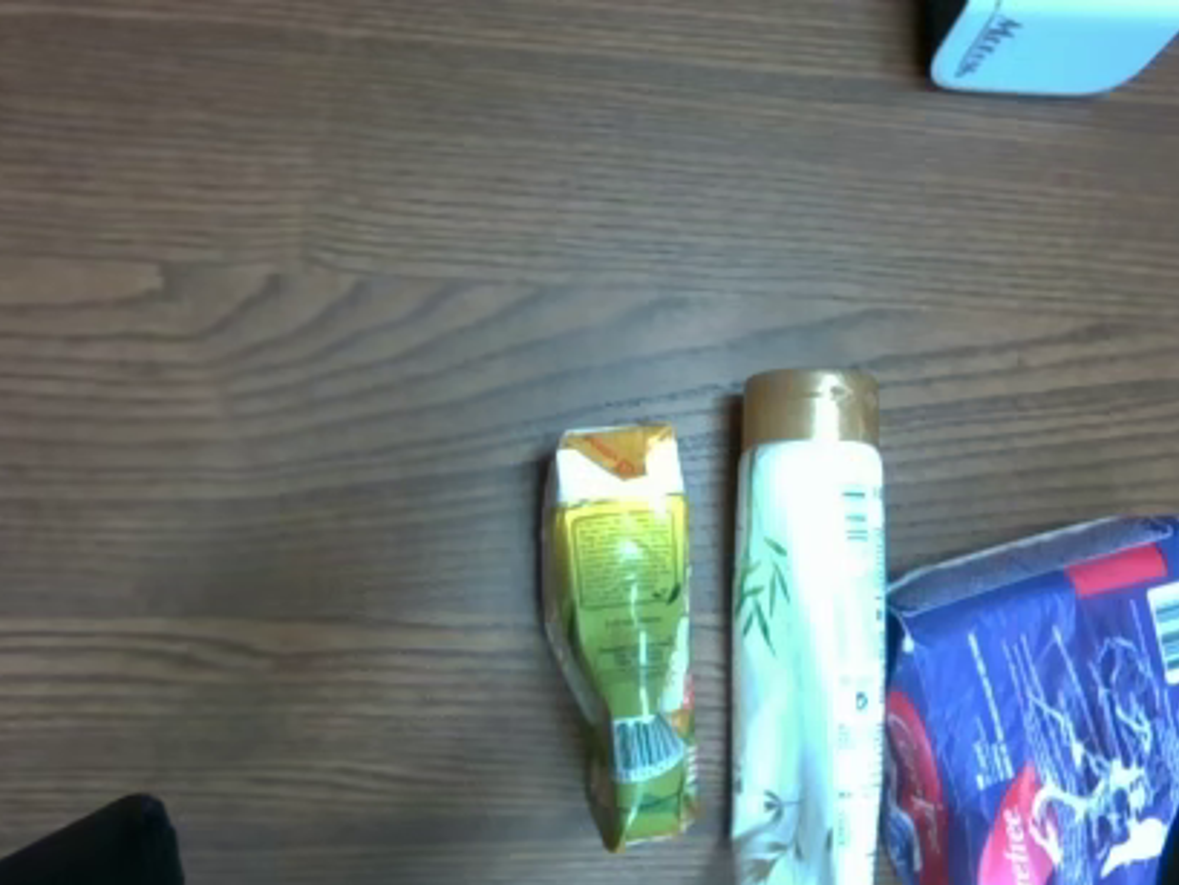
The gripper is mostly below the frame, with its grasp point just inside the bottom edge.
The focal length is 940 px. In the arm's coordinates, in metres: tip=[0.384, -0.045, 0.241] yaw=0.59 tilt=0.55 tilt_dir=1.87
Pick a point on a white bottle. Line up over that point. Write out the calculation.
White bottle: pixel (811, 500)
Where the gripper would land: (527, 662)
Gap right in the picture ≈ 0.089 m
Gap up in the picture ≈ 0.056 m
Picture right, in the arm's axes = (cos(yaw), sin(yaw)) = (cos(0.59), sin(0.59)) = (0.831, 0.556)
Picture up, in the arm's axes = (-sin(yaw), cos(yaw)) = (-0.556, 0.831)
Move = gap right × picture right + gap up × picture up = 0.089 × (0.831, 0.556) + 0.056 × (-0.556, 0.831) = (0.043, 0.096) m
New position = tip + move = (0.384, -0.045) + (0.043, 0.096) = (0.427, 0.051) m
Distance to move = √(0.043² + 0.096²) = 0.105 m
Lined up already (within 0.02 m)? 0.105 ≥ 0.02, so no
